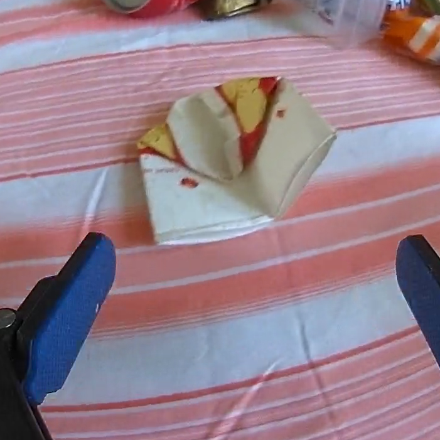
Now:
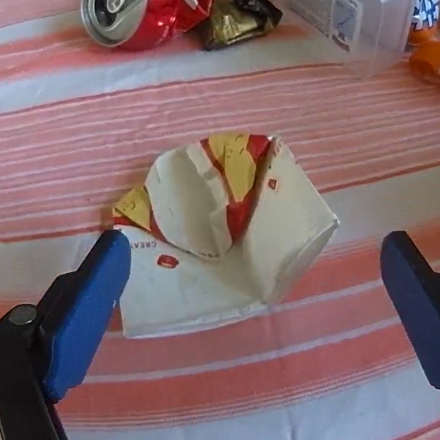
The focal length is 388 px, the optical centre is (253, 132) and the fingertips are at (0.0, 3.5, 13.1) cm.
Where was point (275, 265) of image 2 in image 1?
[281, 184]
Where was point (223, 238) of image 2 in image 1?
[236, 164]
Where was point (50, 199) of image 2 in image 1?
[75, 138]
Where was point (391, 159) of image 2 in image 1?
[370, 112]
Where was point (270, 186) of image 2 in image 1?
[279, 116]
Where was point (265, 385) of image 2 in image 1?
[275, 287]
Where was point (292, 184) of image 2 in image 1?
[299, 113]
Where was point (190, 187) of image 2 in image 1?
[206, 123]
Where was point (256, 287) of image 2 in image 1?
[264, 204]
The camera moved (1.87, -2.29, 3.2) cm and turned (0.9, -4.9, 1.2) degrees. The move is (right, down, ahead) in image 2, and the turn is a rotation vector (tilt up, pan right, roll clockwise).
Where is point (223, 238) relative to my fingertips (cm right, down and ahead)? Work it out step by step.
Match in image 1: (236, 164)
Lens distortion: small
With the camera's turn undone = (236, 164) rotated by (-0.9, 4.9, -1.2) degrees = (270, 170)
Shift in y = 170 - 238 = -68 px
Pixels from centre = 170 - 132 = 38 px
Depth = (focal length * move down - pixels from centre * move ahead) / shift = (388 * (-2.29) - 38 * 3.2) / (-68) = (-888.52 - 121.6) / (-68) = -1010.12 / (-68) = 14.9 cm
Right of the camera = (x - centre x) * depth / focal length = (223 - 253) * 14.9 / 388 = -1.2 cm
Down from the camera = (y - centre y) * depth / focal length = (238 - 132) * 14.9 / 388 = 4.1 cm
Offset = (right, down, depth) - fingertips = (-1.2, 4.1, 14.9) - (0.0, 3.5, 13.1) = (-1.2, 0.6, 1.8) cm
Between the fingers? no
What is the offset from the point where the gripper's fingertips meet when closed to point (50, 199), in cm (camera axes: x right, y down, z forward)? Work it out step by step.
Match in image 1: (75, 138)
Lens distortion: too large to triangulate
Depth by eye: about 15.9 cm
Right of the camera: about -9.3 cm
Down from the camera: about 3.1 cm
Offset = (right, down, depth) - fingertips = (-9.3, 3.1, 15.9) - (0.0, 3.5, 13.1) = (-9.3, -0.4, 2.8) cm
Between the fingers? no
